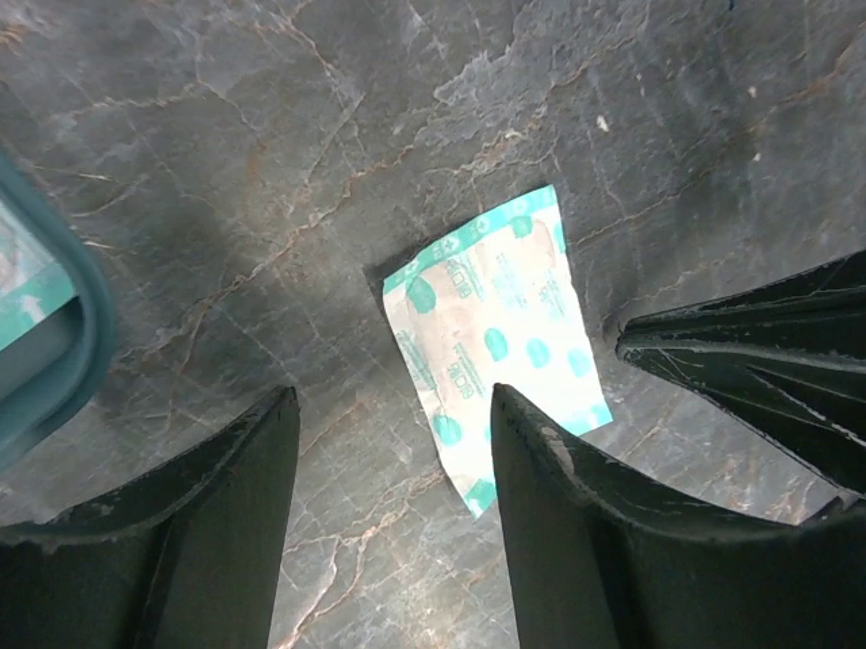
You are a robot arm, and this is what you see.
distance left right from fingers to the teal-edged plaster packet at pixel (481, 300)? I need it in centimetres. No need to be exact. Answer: The left/right gap between the gripper fingers and the teal-edged plaster packet at pixel (481, 300) measures 3 cm right.
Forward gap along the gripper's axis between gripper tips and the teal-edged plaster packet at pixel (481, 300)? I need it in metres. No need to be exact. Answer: The remaining forward travel before the fingers are even with the teal-edged plaster packet at pixel (481, 300) is 0.04 m.
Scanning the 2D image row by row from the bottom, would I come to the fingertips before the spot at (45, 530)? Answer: No.
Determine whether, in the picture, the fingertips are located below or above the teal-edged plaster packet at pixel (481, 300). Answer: The fingertips appear below the teal-edged plaster packet at pixel (481, 300) in the picture.
